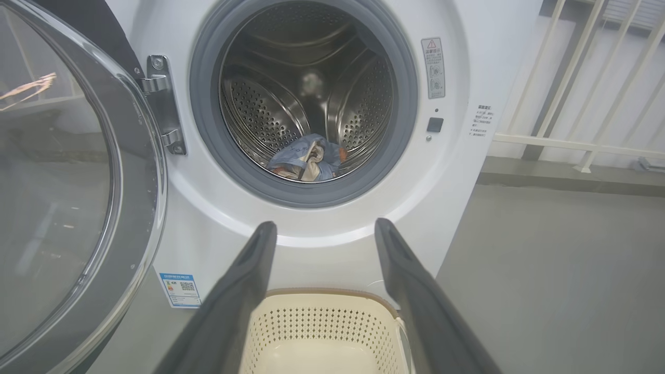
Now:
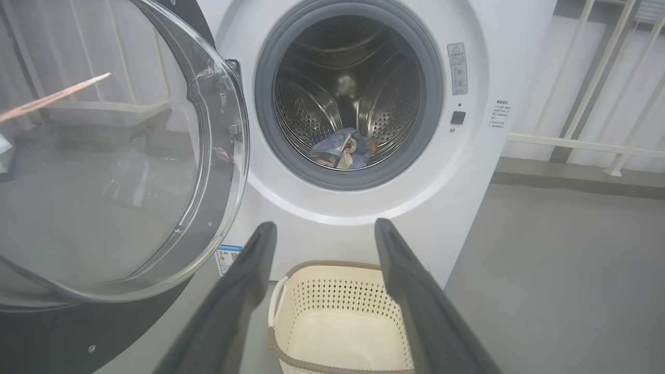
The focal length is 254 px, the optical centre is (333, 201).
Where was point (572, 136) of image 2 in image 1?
[544, 134]
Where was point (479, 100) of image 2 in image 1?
[459, 105]
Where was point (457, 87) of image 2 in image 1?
[434, 89]
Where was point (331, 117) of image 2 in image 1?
[297, 120]
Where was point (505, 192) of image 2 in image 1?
[481, 192]
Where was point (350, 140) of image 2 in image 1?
[315, 148]
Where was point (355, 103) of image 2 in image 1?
[323, 104]
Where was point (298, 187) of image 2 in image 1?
[255, 206]
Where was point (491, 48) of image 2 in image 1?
[473, 43]
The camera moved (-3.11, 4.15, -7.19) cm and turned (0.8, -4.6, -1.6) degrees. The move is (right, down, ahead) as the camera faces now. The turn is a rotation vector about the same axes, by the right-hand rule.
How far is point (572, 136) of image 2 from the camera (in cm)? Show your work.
In image 1: (544, 134)
Lens distortion: too large to triangulate
Estimated depth ≈ 145.7 cm
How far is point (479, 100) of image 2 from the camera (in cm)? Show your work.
In image 1: (459, 105)
Lens distortion: small
Without the rotation = (459, 105) rotated by (-0.8, 4.6, 1.6) degrees = (488, 109)
Disparity in x = 488 − 479 = 9 px, too small to triangulate
Estimated depth ≈ 43.6 cm
